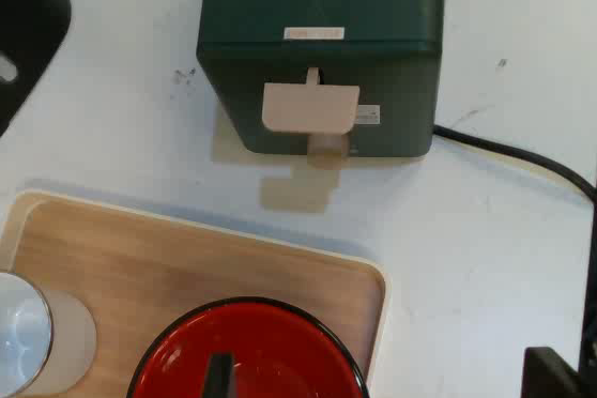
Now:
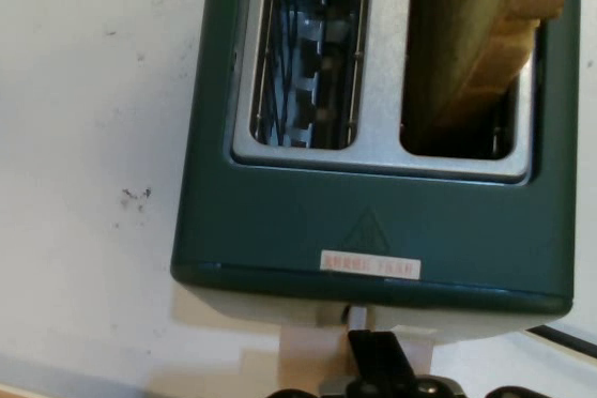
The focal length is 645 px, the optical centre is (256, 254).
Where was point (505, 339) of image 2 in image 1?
[459, 155]
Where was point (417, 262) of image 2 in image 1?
[342, 28]
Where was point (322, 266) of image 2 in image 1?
[285, 37]
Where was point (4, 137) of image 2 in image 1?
[90, 40]
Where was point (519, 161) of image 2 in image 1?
out of view
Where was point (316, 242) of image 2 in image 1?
[281, 22]
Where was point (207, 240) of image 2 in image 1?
[215, 30]
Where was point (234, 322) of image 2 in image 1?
[257, 158]
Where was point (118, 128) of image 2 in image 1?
[170, 27]
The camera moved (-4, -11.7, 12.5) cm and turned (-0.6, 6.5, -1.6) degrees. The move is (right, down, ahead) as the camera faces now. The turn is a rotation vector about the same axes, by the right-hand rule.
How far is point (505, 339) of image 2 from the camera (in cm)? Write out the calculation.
Same point in image 1: (459, 155)
Lens distortion: small
Without the rotation = (459, 155) rotated by (0.6, -6.5, 1.6) degrees = (384, 156)
Disparity in y = 156 - 339 = -183 px
Pixels from centre = 156 - 254 = -98 px
Depth = (focal length * move down - pixels from centre * move ahead) / disparity = (645 * (-11.7) - (-98) * 12.5) / (-183) = (-7546.5 - (-1225)) / (-183) = -6321.5 / (-183) = 34.5 cm
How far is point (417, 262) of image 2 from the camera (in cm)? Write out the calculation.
Same point in image 1: (342, 28)
Lens distortion: small
Without the rotation = (342, 28) rotated by (0.6, -6.5, 1.6) degrees = (275, 24)
Disparity in y = 24 - 262 = -238 px
Pixels from centre = 24 - 254 = -230 px
Depth = (focal length * move down - pixels from centre * move ahead) / disparity = (645 * (-11.7) - (-230) * 12.5) / (-238) = (-7546.5 - (-2875)) / (-238) = -4671.5 / (-238) = 19.6 cm
